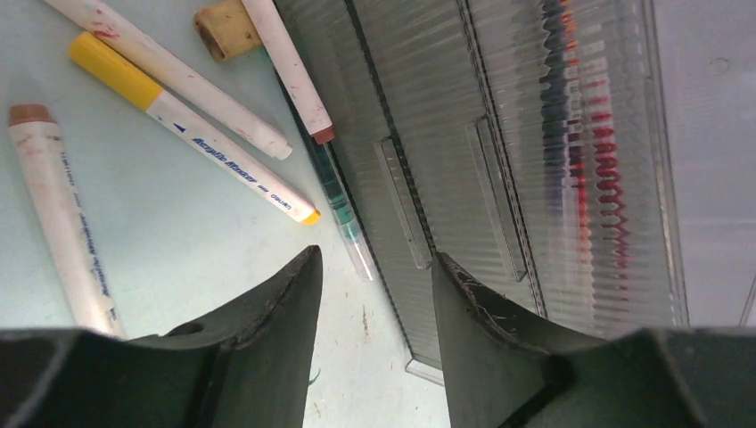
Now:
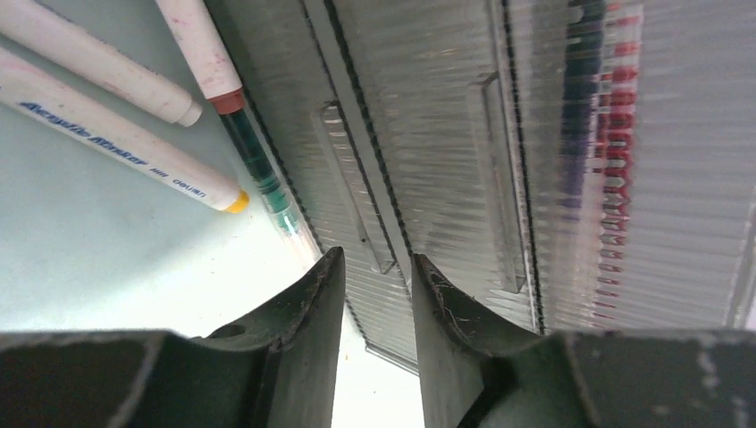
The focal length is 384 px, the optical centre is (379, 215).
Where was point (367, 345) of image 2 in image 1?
[413, 356]
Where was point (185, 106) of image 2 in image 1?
[283, 145]
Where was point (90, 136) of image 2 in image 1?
[226, 161]
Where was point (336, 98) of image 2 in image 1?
[391, 133]
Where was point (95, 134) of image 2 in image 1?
[229, 159]
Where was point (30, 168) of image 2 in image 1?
[190, 180]
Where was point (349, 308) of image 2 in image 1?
[396, 316]
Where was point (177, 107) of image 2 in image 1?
[278, 145]
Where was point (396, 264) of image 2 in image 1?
[431, 263]
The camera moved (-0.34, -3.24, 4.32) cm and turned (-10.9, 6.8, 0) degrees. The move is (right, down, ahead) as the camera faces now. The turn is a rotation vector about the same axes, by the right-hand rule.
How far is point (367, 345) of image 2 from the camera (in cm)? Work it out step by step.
Same point in image 1: (413, 356)
Lens distortion: small
Without the rotation = (413, 356) rotated by (10.9, -6.8, 0) degrees = (367, 277)
Parallax in y = 277 - 345 = -68 px
Pixels from centre = 277 - 215 = 62 px
Depth = (focal length * move down - pixels from centre * move ahead) / parallax = (384 * (-3.24) - 62 * 4.32) / (-68) = (-1244.16 - 267.84) / (-68) = -1512 / (-68) = 22.2 cm
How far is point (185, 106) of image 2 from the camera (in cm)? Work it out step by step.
Same point in image 1: (283, 145)
Lens distortion: small
Without the rotation = (283, 145) rotated by (10.9, -6.8, 0) degrees = (226, 61)
Parallax in y = 61 - 106 = -45 px
Pixels from centre = 61 - 215 = -154 px
Depth = (focal length * move down - pixels from centre * move ahead) / parallax = (384 * (-3.24) - (-154) * 4.32) / (-45) = (-1244.16 - (-665.28)) / (-45) = -578.88 / (-45) = 12.9 cm
